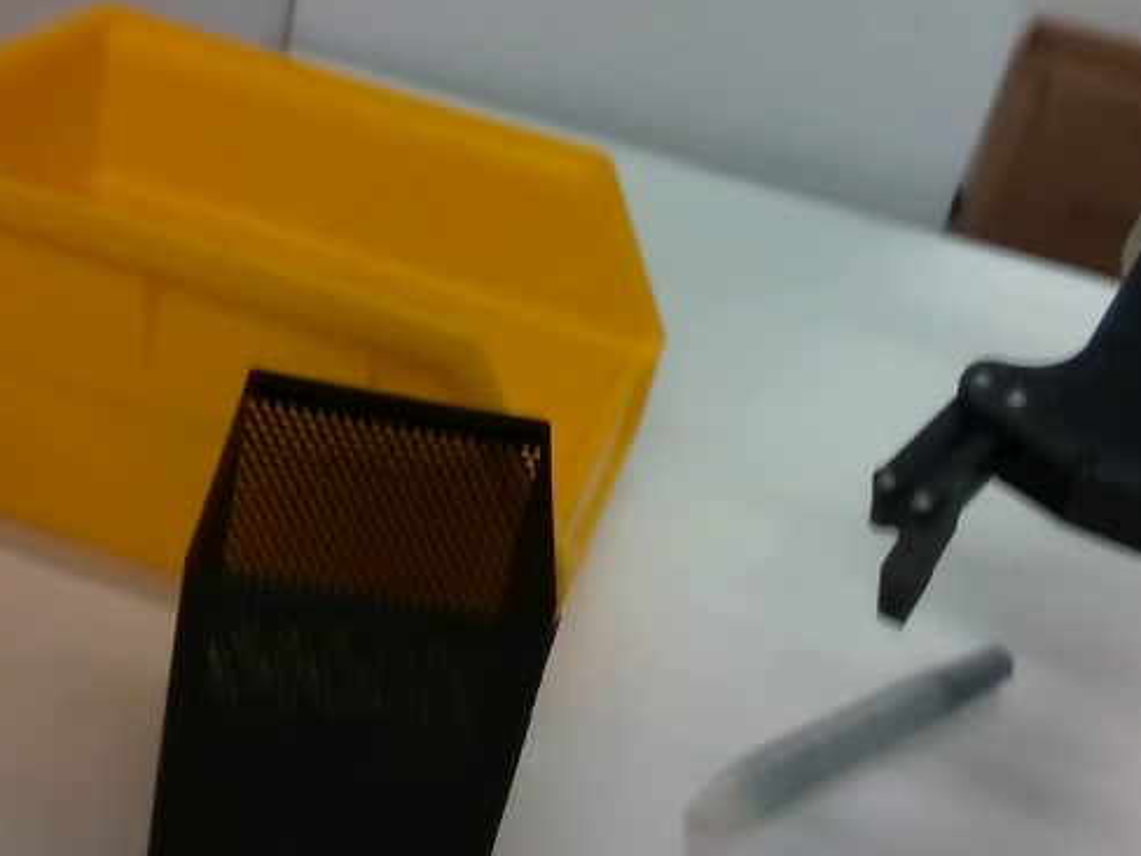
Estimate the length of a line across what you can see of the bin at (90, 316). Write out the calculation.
Real span ≈ 17.0 cm
Edge pixels: (143, 563), (293, 61)
Span in pixels = √((293 - 143)² + (563 - 61)²) = 524 px
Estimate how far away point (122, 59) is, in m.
0.482
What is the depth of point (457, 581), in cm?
35.0
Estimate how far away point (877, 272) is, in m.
0.717
